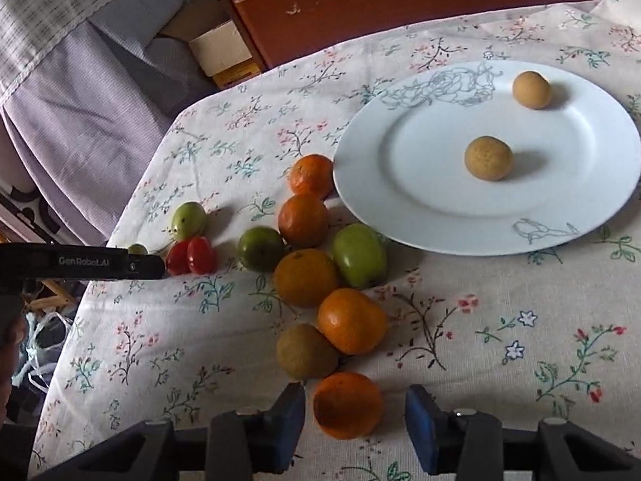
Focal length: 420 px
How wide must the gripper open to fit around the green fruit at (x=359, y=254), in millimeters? 26
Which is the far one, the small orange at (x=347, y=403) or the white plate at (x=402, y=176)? white plate
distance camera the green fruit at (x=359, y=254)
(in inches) 8.4
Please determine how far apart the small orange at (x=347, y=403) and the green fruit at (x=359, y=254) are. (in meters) 0.091
